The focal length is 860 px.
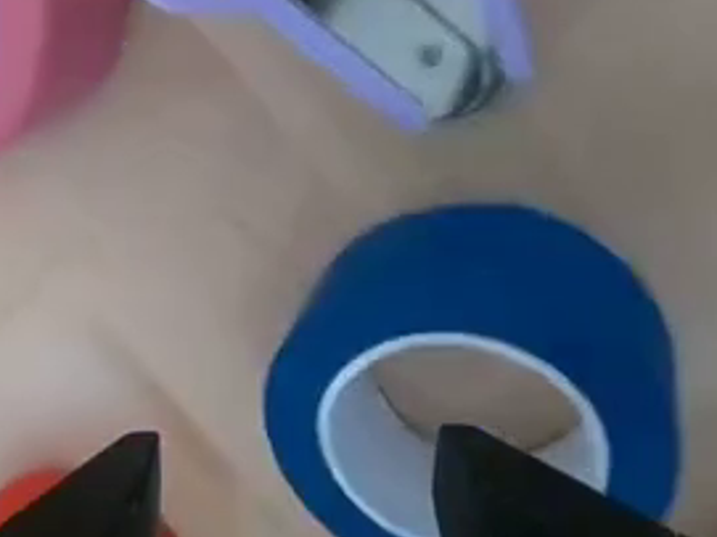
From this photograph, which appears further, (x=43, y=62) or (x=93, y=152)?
(x=93, y=152)

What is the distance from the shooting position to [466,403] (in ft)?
0.513

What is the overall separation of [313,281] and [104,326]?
0.158 feet

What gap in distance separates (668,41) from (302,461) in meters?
0.079

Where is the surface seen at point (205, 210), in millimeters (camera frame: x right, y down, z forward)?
(-28, -10, 152)

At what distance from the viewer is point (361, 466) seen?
13.9cm

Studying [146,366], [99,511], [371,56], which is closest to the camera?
[99,511]

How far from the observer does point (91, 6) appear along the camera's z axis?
12.4 centimetres

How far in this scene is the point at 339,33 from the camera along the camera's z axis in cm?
11.6

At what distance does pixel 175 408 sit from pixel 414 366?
0.174ft

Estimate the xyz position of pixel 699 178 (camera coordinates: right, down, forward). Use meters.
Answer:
(0.046, -0.012, 0.129)

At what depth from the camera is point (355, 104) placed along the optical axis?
0.446 feet

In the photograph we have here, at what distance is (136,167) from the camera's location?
0.151 meters

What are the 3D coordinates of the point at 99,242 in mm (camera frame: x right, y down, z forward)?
(-50, -5, 161)

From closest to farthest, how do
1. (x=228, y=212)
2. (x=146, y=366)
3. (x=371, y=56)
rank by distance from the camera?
(x=371, y=56) < (x=228, y=212) < (x=146, y=366)

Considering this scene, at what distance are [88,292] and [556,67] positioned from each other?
0.317ft

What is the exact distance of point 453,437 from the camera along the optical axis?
104 millimetres

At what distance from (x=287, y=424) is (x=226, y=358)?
3.5cm

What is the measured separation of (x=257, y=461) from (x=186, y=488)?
2.2 centimetres

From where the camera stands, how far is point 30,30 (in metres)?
0.117

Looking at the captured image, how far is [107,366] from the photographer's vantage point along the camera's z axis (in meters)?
0.176

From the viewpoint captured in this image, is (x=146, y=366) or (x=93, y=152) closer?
(x=93, y=152)
